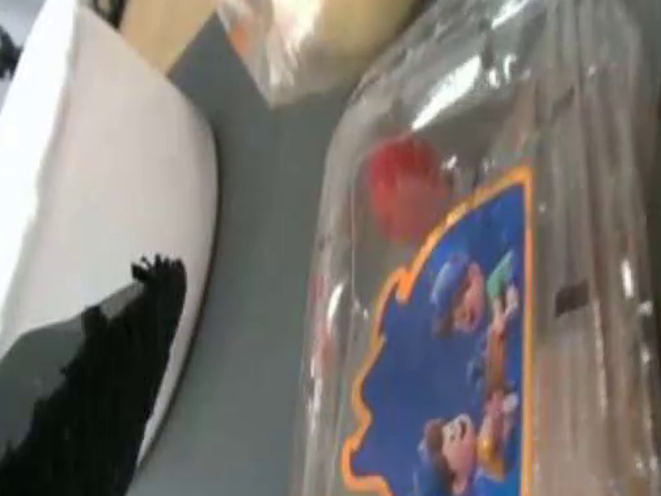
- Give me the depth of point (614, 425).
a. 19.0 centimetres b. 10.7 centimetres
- b
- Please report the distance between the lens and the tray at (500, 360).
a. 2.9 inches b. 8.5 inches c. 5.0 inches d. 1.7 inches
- c
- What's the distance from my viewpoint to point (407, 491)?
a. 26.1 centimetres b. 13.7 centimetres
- b
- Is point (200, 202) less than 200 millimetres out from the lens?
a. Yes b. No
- b
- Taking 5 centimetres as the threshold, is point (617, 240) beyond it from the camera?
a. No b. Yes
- b
